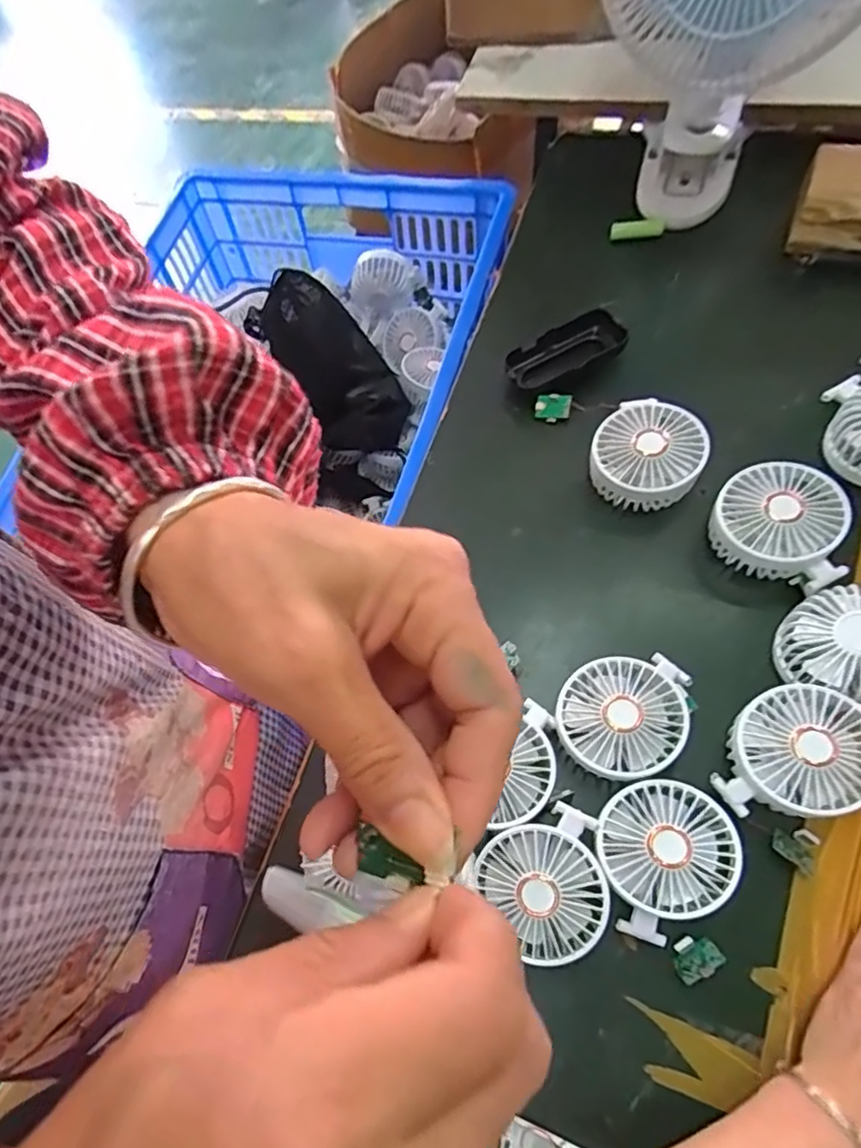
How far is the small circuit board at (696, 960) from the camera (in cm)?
41.1
